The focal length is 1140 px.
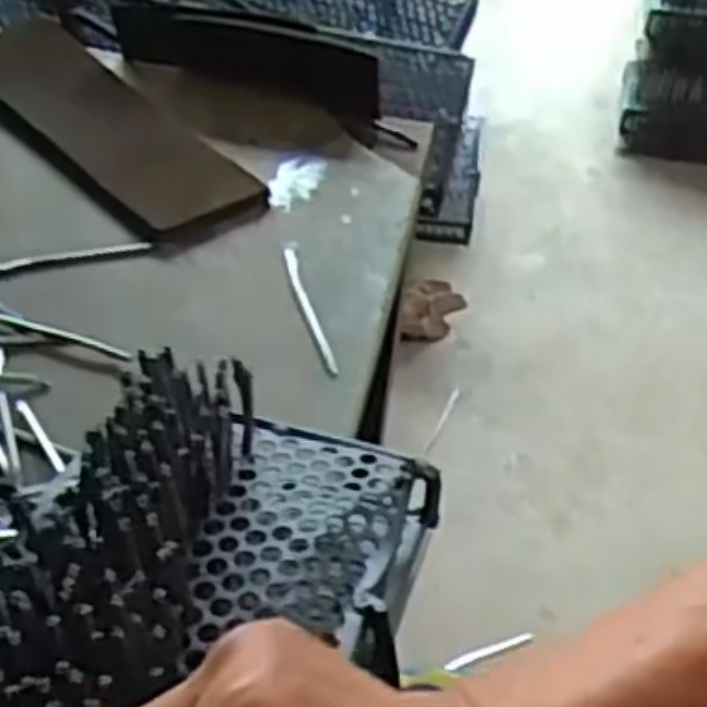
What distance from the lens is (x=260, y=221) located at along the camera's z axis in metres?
0.714

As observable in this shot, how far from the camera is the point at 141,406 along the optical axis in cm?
44.4

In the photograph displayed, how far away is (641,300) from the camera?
4.729 ft

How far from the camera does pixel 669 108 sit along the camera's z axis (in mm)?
1609

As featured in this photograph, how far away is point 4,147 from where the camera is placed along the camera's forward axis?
2.504ft

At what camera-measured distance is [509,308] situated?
143.3cm

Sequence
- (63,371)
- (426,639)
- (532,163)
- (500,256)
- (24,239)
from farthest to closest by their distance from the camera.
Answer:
(532,163)
(500,256)
(426,639)
(24,239)
(63,371)

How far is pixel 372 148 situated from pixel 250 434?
0.334 meters

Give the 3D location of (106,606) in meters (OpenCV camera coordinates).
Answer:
(-0.082, 0.083, 0.371)

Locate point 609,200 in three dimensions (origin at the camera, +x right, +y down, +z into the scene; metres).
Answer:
(0.349, -0.207, 1.576)

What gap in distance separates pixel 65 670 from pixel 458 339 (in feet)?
3.481

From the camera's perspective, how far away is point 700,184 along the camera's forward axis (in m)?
1.630

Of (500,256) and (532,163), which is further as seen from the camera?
(532,163)

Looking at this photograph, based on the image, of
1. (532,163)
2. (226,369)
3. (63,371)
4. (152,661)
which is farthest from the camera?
(532,163)

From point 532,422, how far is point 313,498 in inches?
34.67

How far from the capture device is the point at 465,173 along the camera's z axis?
4.499ft

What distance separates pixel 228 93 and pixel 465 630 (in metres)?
0.558

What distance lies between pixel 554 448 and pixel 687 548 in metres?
0.182

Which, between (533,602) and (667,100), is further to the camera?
(667,100)

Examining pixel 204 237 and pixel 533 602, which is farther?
pixel 533 602

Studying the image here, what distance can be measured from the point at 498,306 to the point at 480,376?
12.5 cm

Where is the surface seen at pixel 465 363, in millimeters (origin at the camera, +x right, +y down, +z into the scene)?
(133, 13, 1358)

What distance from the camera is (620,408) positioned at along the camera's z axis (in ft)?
4.370
